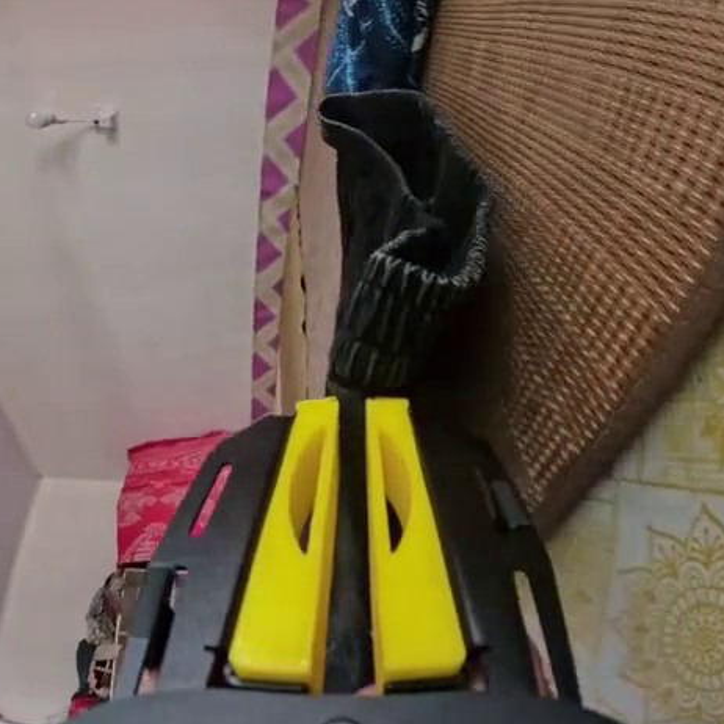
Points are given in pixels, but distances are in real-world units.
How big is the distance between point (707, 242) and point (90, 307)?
357.8 cm

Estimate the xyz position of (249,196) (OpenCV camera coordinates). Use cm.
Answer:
(-68.1, -102.7, 260.6)

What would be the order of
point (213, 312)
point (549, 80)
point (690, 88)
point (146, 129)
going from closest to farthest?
point (690, 88) < point (549, 80) < point (146, 129) < point (213, 312)

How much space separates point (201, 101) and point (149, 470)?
3249 mm

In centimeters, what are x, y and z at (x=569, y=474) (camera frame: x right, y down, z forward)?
(12.2, 6.3, 23.8)

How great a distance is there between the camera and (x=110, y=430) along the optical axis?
3877 millimetres

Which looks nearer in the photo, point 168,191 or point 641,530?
point 641,530

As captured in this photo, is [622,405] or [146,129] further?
[146,129]

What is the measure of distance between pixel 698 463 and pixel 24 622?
16.963ft

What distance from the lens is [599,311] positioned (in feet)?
0.733

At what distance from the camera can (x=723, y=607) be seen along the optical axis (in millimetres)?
140

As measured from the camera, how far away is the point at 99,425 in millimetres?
3825

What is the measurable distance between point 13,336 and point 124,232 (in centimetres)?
148.7

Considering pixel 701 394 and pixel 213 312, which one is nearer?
pixel 701 394

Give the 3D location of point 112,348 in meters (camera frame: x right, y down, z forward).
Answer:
(-2.006, -0.146, 3.255)

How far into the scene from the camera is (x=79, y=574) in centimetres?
350.8

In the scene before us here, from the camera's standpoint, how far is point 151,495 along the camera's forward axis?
12.254 feet

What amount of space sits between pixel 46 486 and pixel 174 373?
2.450 metres

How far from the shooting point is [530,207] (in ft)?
0.935

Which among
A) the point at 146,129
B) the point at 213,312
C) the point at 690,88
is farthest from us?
the point at 213,312

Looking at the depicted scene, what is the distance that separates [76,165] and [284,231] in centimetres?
139.4

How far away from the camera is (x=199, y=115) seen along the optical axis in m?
2.222

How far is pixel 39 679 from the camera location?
273.8 cm
